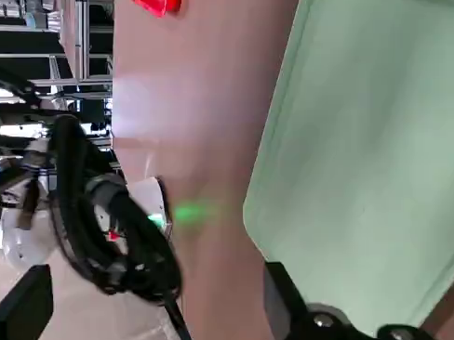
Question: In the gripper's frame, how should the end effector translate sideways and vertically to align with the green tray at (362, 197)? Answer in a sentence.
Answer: Go 193 millimeters right and 29 millimeters down.

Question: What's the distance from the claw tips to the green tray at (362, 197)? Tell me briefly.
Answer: About 286 millimeters from the green tray.

